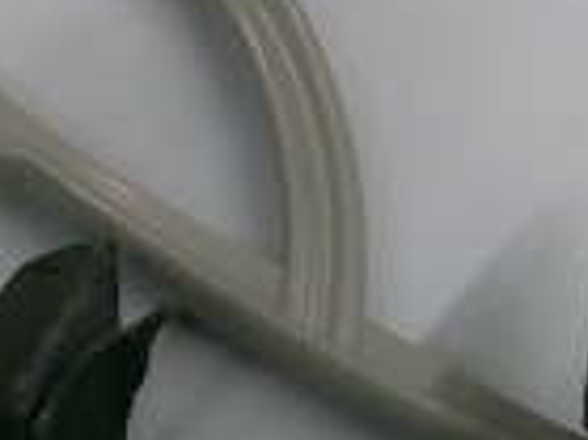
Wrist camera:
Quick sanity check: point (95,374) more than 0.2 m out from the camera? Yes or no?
no
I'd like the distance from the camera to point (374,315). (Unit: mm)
124
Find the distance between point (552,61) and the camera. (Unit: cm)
14.1
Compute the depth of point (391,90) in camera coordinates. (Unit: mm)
137
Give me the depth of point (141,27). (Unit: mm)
137
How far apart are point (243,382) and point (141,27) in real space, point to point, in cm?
5.5
